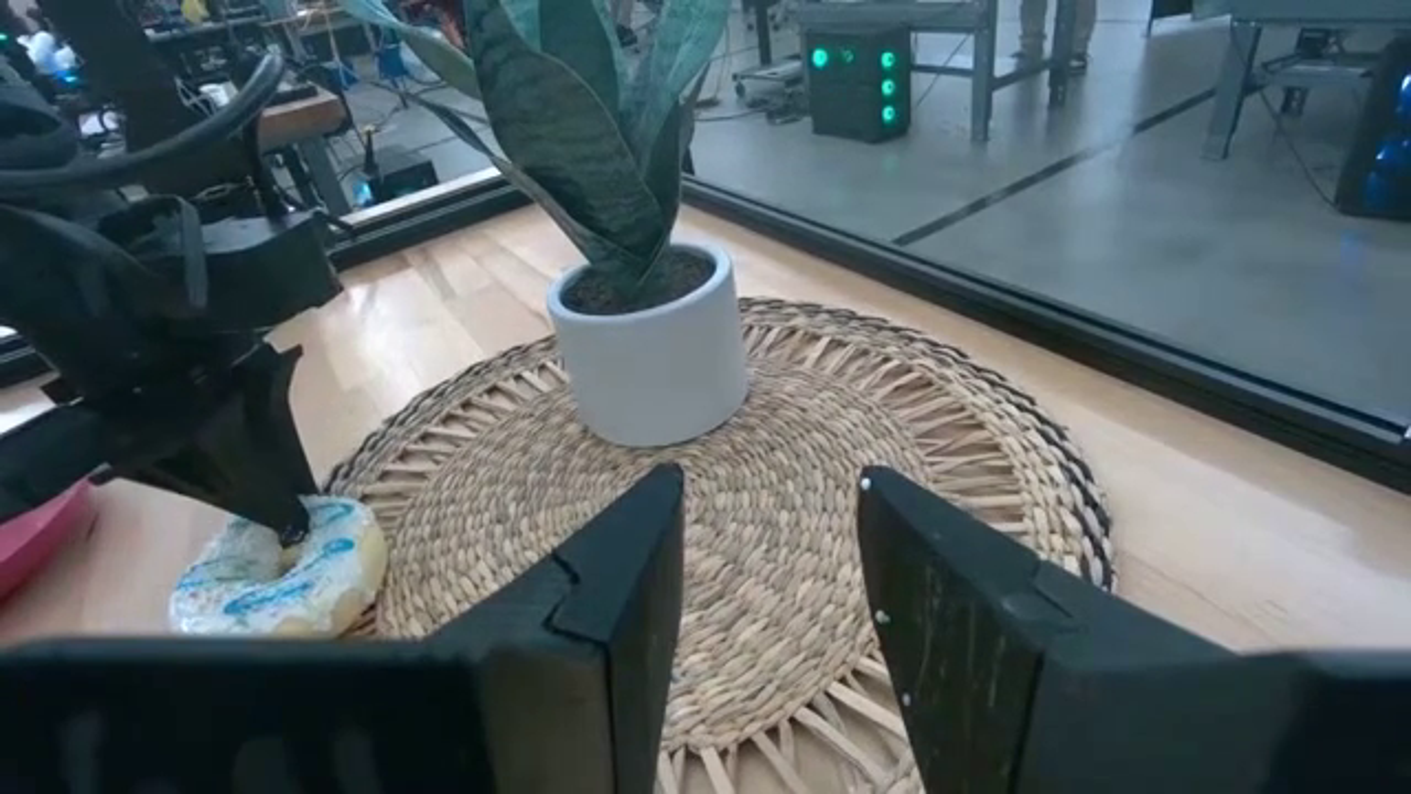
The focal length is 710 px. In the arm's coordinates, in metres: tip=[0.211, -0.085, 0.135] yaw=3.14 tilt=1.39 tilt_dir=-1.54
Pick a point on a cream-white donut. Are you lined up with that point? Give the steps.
Cream-white donut: at (256, 587)
Going straight down, the gripper lands: below the image
Gap right in the image ≈ -0.213 m
Gap up in the image ≈ 0.119 m
Image right, in the arm's axes = (cos(yaw), sin(yaw)) = (cos(3.14), sin(3.14)) = (-1.000, 0.002)
Image up, in the arm's axes = (-sin(yaw), cos(yaw)) = (-0.002, -1.000)
Move = gap right × image right + gap up × image up = -0.213 × (-1.000, 0.002) + 0.119 × (-0.002, -1.000) = (0.213, -0.119) m
Goal = tip + move = (0.211, -0.085) + (0.213, -0.119) = (0.424, -0.204) m
Length of the move = √(0.213² + (-0.119)²) = 0.244 m
Lined up (within 0.02 m)? 0.244 ≥ 0.02, so no
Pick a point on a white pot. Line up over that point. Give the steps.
White pot: at (653, 362)
Going straight down, the gripper lands: below the image
Gap right in the image ≈ -0.050 m
Gap up in the image ≈ 0.216 m
Image right, in the arm's axes = (cos(yaw), sin(yaw)) = (cos(3.14), sin(3.14)) = (-1.000, 0.002)
Image up, in the arm's axes = (-sin(yaw), cos(yaw)) = (-0.002, -1.000)
Move = gap right × image right + gap up × image up = -0.050 × (-1.000, 0.002) + 0.216 × (-0.002, -1.000) = (0.050, -0.216) m
Goal = tip + move = (0.211, -0.085) + (0.050, -0.216) = (0.261, -0.301) m
Length of the move = √(0.050² + (-0.216)²) = 0.222 m
Lined up to begin with (within 0.02 m)? 0.222 ≥ 0.02, so no
